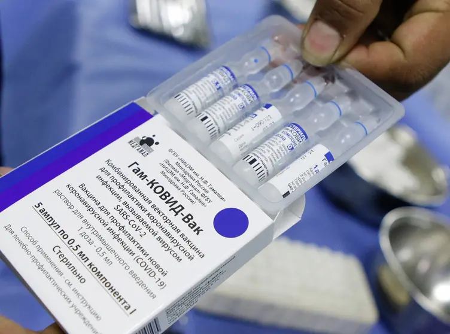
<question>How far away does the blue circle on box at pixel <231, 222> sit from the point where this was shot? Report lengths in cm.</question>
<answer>Around 24.9 cm</answer>
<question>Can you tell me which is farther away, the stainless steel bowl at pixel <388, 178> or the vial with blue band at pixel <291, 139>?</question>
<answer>The stainless steel bowl</answer>
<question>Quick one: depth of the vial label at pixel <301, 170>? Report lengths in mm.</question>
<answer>Around 264 mm</answer>
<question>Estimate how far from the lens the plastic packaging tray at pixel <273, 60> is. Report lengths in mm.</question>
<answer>Around 309 mm</answer>
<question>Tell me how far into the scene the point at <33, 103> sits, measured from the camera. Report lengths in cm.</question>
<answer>Around 46.8 cm</answer>
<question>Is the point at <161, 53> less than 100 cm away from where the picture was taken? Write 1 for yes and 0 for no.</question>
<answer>1</answer>
